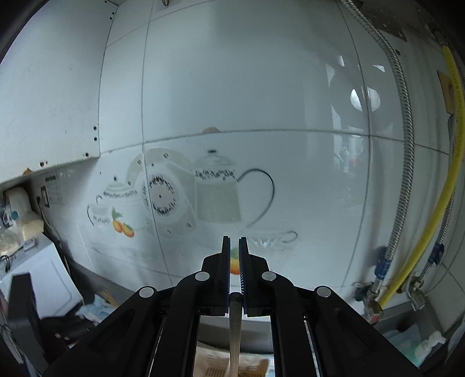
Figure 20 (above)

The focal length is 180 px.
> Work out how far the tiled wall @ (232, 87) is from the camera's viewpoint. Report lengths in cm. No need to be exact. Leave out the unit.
20
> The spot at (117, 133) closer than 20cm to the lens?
no
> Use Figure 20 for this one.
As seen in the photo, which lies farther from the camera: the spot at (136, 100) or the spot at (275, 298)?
spot at (136, 100)
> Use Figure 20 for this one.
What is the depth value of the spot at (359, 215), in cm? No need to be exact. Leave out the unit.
21
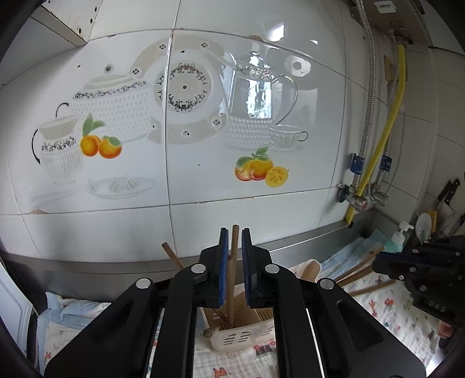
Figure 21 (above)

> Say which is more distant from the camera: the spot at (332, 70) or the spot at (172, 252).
spot at (332, 70)
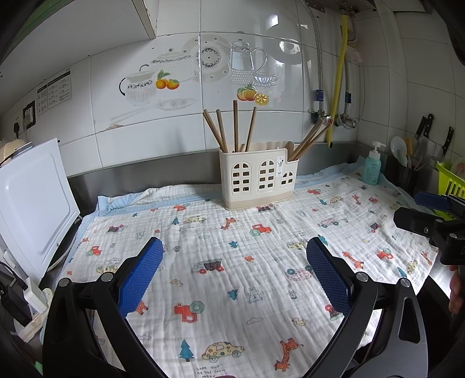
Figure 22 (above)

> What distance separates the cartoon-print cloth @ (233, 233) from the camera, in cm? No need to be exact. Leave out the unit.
36
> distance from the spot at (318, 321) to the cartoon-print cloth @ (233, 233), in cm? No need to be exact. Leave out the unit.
23
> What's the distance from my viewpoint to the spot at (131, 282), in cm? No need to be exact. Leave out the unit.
7
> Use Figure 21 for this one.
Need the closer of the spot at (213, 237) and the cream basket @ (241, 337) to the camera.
cream basket @ (241, 337)
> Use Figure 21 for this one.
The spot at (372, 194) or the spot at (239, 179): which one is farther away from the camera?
spot at (372, 194)
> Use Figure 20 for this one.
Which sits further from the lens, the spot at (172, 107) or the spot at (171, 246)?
spot at (171, 246)
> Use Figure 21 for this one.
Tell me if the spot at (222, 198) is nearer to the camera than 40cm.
yes
